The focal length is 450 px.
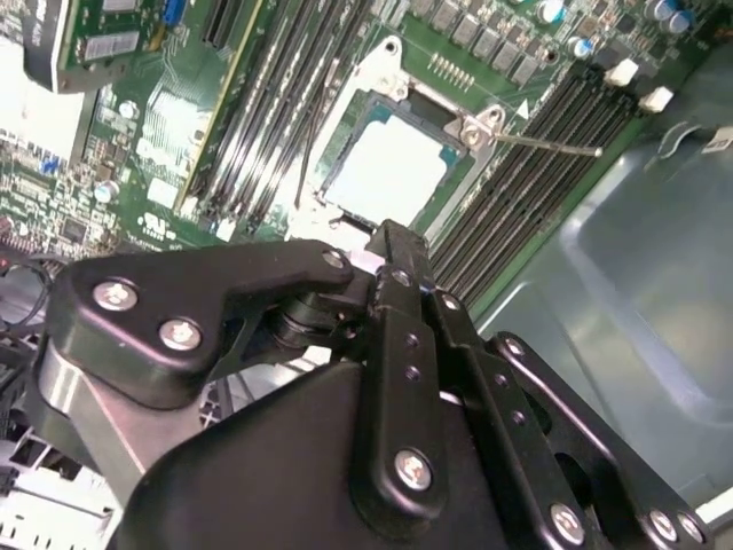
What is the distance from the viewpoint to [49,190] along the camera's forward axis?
0.765ft

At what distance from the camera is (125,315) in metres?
0.07

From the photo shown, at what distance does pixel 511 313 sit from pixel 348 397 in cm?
18.5

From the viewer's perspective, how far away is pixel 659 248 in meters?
0.18

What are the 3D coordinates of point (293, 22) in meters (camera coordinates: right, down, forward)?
(-0.030, -0.106, 0.190)

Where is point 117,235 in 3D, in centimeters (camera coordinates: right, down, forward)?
(-13.5, -2.0, 24.6)

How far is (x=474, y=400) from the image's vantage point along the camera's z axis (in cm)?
9.0

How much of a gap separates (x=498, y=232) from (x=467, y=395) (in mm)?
159

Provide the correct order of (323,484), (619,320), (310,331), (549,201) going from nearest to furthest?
(323,484)
(310,331)
(619,320)
(549,201)

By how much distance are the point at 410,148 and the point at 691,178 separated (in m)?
0.12

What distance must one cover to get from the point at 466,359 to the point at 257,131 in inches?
6.30

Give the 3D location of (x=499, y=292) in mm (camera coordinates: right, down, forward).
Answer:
(76, 11, 256)

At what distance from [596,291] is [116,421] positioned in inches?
7.48

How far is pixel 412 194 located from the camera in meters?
0.22

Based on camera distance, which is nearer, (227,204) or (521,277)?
(227,204)

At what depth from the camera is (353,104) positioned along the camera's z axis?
0.21m

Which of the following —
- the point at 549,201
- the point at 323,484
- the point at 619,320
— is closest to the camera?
the point at 323,484

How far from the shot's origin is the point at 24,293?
0.28 m

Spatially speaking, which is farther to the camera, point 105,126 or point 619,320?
point 105,126

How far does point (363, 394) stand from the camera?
78mm

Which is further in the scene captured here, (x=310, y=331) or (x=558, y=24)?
(x=558, y=24)

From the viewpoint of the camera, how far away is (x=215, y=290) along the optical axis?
0.266 ft

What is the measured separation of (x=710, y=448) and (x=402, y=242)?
0.348ft
